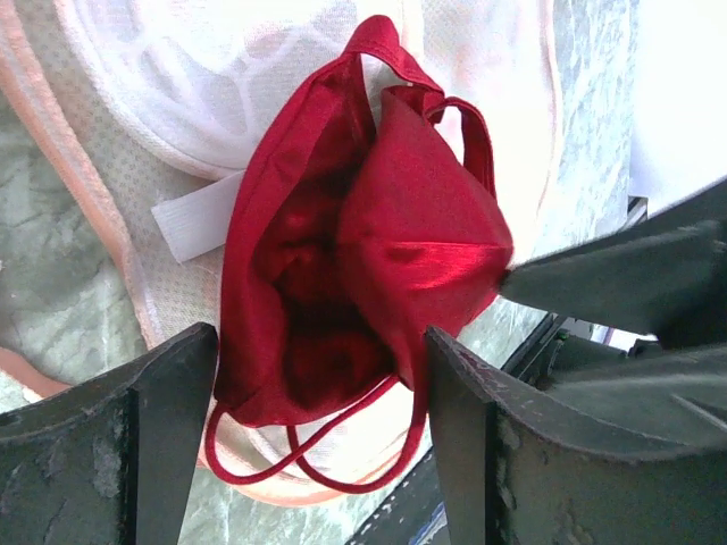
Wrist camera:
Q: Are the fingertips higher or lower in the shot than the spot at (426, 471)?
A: higher
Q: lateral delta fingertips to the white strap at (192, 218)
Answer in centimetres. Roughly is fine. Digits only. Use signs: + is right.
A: -5
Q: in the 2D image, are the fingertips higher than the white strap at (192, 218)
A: no
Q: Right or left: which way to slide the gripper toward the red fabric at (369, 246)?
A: right
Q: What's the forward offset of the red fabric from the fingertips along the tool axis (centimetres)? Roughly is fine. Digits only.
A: 2
